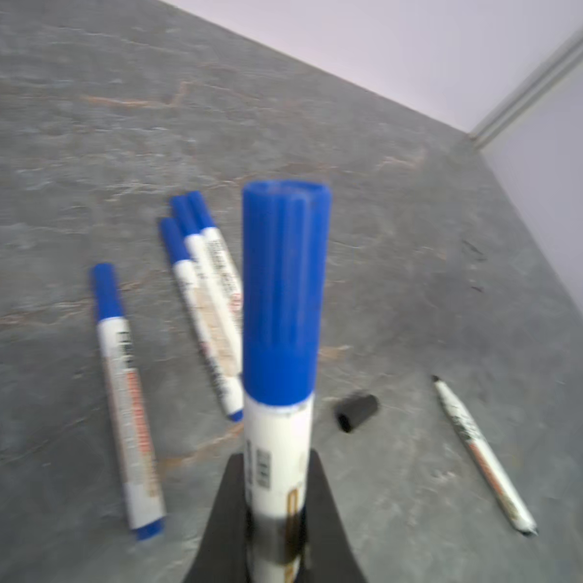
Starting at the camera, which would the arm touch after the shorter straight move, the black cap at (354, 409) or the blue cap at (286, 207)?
The blue cap.
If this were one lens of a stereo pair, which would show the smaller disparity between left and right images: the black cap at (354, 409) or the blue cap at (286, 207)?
The black cap.
